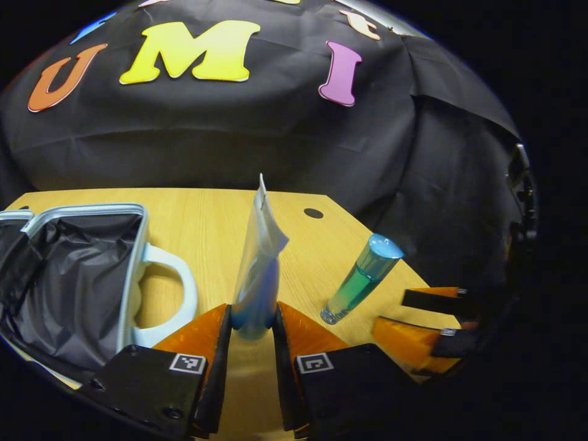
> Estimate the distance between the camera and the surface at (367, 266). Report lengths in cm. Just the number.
16.1
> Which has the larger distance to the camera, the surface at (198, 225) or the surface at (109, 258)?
surface at (198, 225)
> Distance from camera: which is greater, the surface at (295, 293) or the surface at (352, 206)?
surface at (352, 206)
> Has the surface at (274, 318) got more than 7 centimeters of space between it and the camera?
yep
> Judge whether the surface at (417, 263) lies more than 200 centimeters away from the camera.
nope
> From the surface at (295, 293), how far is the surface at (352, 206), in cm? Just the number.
53.8
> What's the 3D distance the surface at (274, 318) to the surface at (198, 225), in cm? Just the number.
28.1
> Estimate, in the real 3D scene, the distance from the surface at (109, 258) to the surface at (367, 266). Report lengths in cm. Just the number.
32.6
